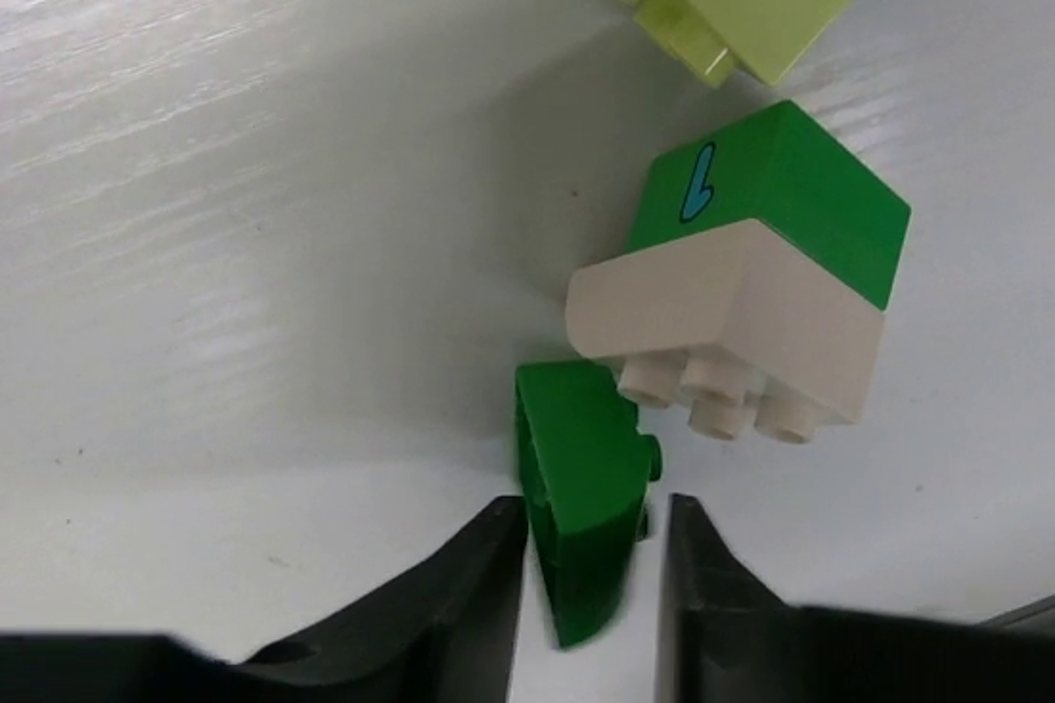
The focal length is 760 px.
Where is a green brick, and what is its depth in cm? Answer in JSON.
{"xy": [774, 169], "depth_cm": 10.6}
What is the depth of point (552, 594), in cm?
12.7
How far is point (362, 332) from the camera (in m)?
0.14
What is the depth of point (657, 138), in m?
0.13
